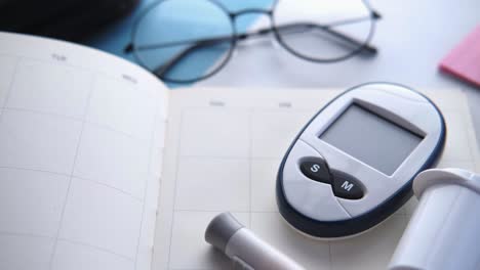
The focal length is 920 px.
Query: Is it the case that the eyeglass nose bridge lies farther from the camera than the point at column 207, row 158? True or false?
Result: true
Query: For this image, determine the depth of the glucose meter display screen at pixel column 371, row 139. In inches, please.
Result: 15.1in
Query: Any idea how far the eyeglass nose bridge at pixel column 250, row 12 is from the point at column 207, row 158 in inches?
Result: 3.9in
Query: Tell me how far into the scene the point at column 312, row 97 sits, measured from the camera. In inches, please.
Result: 16.2in
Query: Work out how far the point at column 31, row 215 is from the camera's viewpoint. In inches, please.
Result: 13.7in
